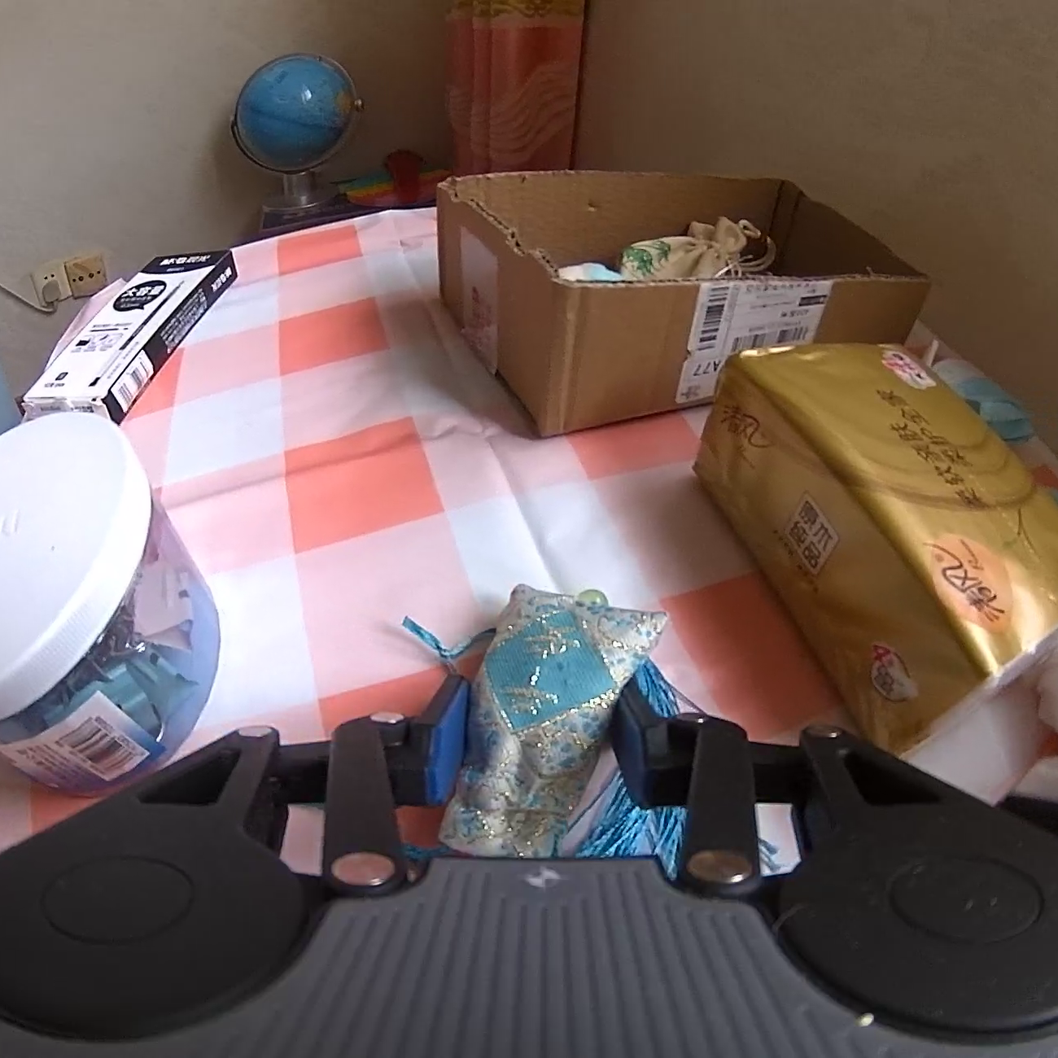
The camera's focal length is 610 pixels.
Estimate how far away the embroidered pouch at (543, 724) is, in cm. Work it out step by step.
Actual size ≈ 3.2 cm
Endpoints: (472, 691), (600, 751)
Size in the image = √((600 - 472)² + (751 - 691)²) = 141 px
Distance from the camera = focal length · actual size / size in the image = 610 · 3.2 / 141 = 13.8 cm
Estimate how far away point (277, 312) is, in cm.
30.7
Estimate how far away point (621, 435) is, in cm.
25.0
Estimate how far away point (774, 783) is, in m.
0.091
